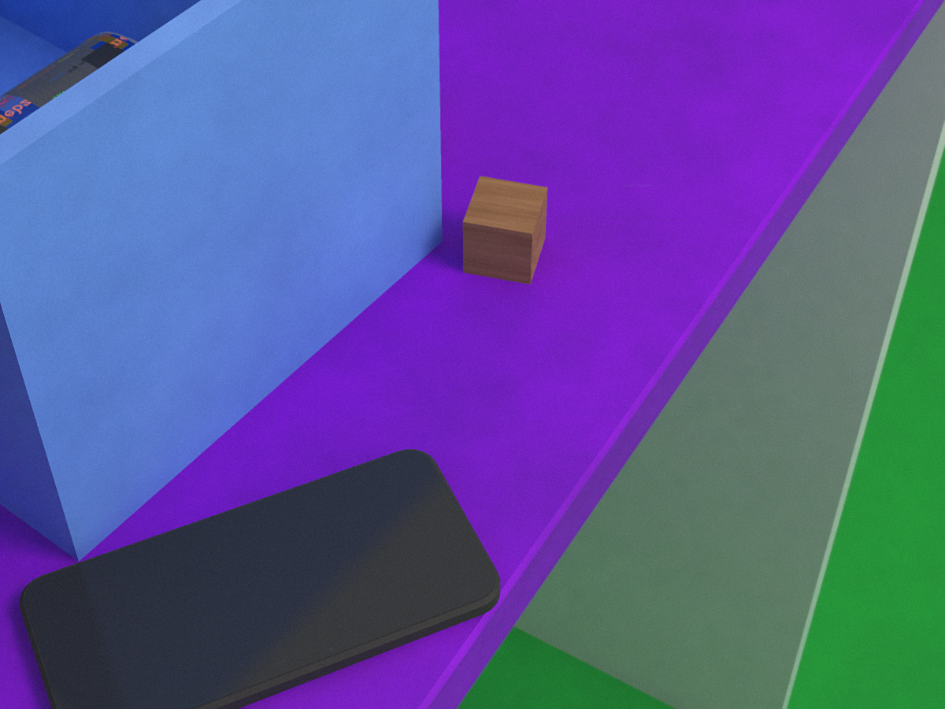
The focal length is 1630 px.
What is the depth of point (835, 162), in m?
0.971
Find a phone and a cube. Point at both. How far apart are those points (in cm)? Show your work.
Phone: at (263, 593), depth ≈ 53.9 cm
Cube: at (504, 229), depth ≈ 62.9 cm
Difference in the image plane ≈ 15.1 cm
Depth difference = 62.9 − 53.9 = 9.0 cm
Straight-line distance = √(difference in the image plane² + depth difference²) = √(15.1² + 9.0²) = 17.6 cm
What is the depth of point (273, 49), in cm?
51.3
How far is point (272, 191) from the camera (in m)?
0.549
